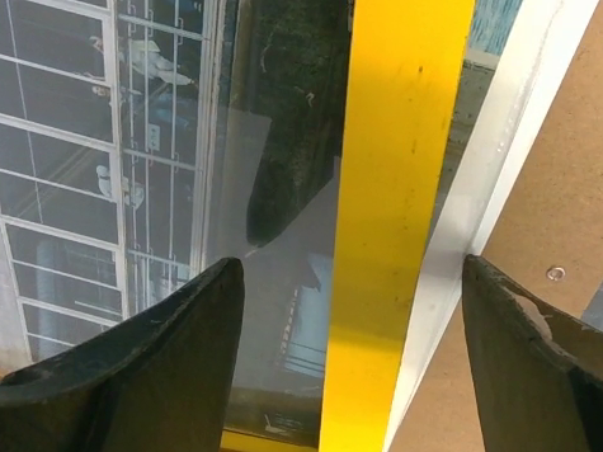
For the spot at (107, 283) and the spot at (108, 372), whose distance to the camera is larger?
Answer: The spot at (107, 283)
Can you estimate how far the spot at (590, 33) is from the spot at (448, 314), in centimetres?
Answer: ~8.9 cm
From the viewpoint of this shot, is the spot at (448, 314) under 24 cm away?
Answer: Yes
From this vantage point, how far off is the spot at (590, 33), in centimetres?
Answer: ~10.7 cm
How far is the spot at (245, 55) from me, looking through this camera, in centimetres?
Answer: ~12.9 cm
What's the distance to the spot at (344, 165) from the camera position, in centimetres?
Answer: ~10.8 cm
